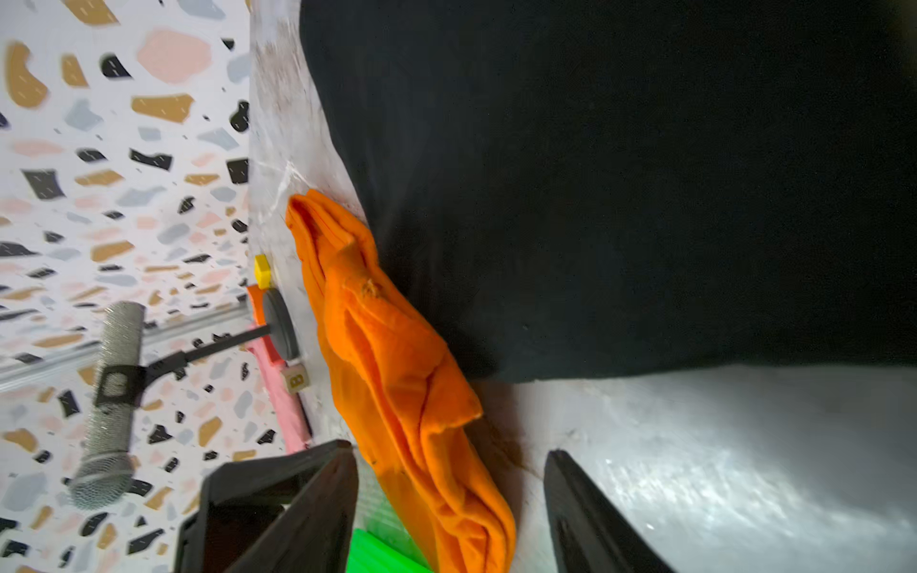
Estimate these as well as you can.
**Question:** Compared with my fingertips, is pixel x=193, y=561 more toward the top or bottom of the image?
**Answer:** Bottom.

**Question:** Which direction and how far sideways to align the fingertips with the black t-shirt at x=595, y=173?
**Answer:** 1.3 inches to the right.

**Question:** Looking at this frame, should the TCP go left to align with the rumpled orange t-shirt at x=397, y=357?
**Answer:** Yep.

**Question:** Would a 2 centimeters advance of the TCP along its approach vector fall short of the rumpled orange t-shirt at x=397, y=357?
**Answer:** Yep.

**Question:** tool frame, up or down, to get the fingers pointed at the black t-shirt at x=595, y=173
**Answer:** Up.

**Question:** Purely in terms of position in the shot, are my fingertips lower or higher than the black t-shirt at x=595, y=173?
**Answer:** Lower.

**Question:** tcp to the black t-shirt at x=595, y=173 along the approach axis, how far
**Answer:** 0.6 inches.

